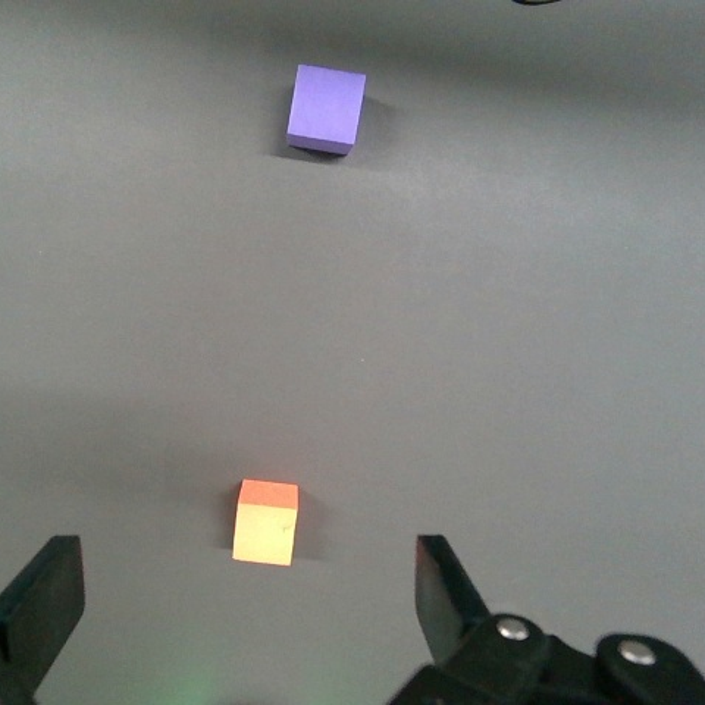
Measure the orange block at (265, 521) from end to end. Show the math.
Real size ≈ 8.1 cm
Edge pixels: (261, 561), (270, 482)
Size in pixels = √((270 − 261)² + (561 − 482)²) = 80 px
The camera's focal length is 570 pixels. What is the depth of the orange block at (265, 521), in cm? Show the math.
Distance = focal length × real size / size in pixels = 570 × 8.1 / 80 = 57.7 cm
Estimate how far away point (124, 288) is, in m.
0.60
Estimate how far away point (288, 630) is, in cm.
66.3
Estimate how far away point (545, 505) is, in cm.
62.7
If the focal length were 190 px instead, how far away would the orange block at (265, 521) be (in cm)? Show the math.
Distance = focal length × real size / size in pixels = 190 × 8.1 / 80 = 19.2 cm
